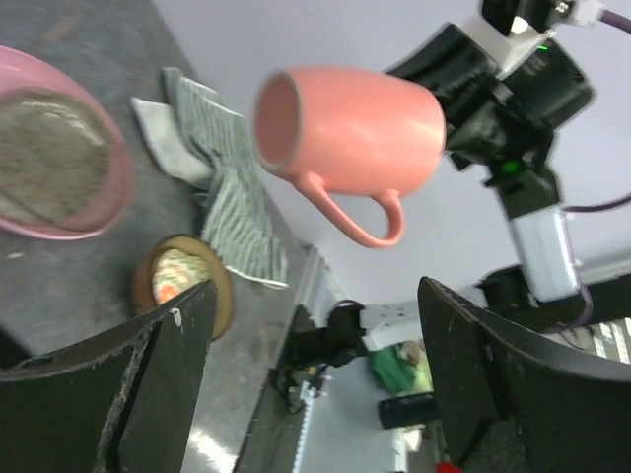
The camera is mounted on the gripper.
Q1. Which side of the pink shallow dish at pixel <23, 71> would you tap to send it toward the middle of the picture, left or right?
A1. left

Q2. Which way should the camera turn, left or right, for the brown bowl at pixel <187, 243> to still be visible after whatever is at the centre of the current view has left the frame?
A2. left

